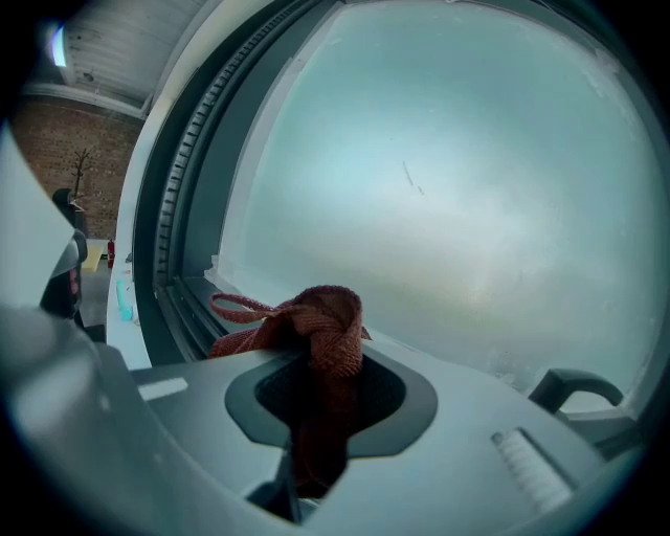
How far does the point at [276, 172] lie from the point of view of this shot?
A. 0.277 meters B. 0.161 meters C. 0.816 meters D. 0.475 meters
B.

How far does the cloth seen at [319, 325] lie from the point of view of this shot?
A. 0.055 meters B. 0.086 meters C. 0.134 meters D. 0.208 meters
B.

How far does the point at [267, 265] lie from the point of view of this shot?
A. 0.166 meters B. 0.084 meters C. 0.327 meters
A.

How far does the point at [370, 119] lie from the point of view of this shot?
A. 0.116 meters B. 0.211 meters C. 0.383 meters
A.

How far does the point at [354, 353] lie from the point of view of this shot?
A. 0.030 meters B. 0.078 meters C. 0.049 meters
B.

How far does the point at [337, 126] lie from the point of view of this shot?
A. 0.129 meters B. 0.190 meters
A.

